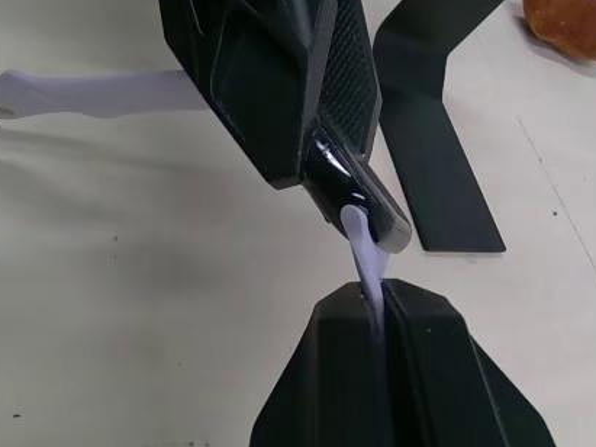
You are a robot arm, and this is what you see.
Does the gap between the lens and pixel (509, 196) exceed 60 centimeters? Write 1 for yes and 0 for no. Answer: 0
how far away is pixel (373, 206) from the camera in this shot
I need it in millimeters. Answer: 99
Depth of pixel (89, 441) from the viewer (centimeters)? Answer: 14.2
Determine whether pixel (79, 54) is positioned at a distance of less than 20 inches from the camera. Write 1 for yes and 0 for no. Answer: 1
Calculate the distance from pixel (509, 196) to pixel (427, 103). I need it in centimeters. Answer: 6.9
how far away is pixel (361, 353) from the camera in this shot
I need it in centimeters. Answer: 7.0
